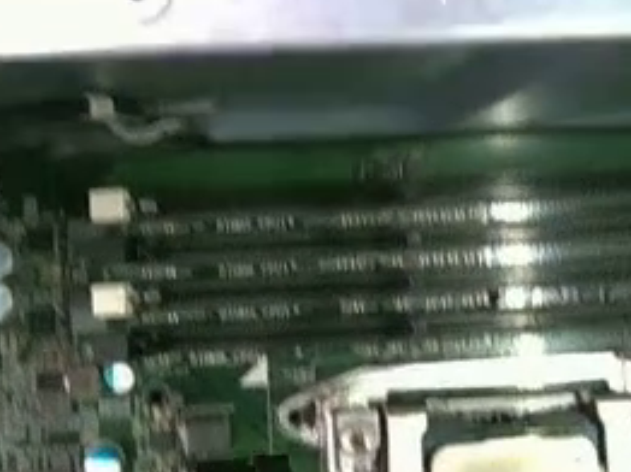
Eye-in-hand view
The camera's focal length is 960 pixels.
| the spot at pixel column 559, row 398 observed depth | 23.3 cm. |
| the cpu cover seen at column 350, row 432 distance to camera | 22.3 cm. |
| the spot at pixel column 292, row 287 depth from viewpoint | 22.5 cm. |
